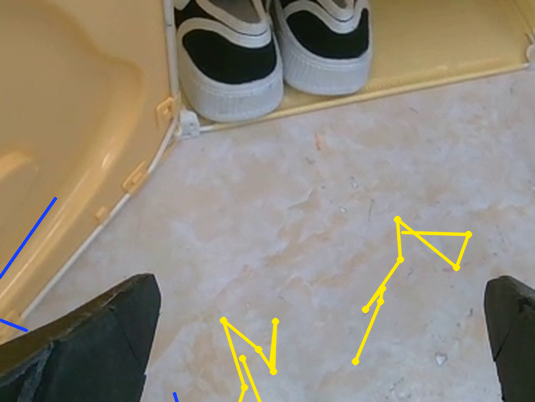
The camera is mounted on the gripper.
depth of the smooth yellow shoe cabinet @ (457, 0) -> I'd estimate 52.5 cm.
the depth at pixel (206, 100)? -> 41.8 cm.
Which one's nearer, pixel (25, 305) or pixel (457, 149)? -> pixel (25, 305)
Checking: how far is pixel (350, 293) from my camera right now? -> Depth: 40.1 cm.
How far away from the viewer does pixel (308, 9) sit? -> Somewhere near 41.4 cm.
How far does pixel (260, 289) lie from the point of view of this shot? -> Somewhere near 39.6 cm.
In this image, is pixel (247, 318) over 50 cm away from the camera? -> no
